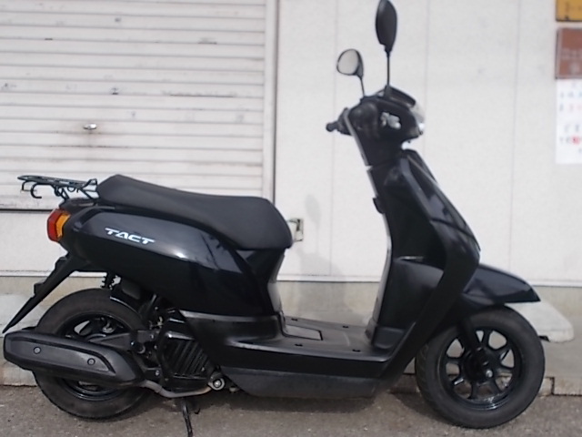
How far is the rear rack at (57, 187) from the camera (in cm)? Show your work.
Endpoints: (17, 178), (98, 183)
True size ≈ 24.2 cm
Size in the image = √((98 − 17)² + (183 − 178)²) = 81 px
Focal length ≈ 660 px
Depth = focal length × true size ÷ size in the image = 660 × 24.2 ÷ 81 = 197.2 cm
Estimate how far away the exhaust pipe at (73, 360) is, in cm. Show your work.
Endpoints: (3, 344), (143, 374)
True size ≈ 41.1 cm
Size in the image = √((143 − 3)² + (374 − 344)²) = 143 px
Depth = focal length × true size ÷ size in the image = 660 × 41.1 ÷ 143 = 189.7 cm
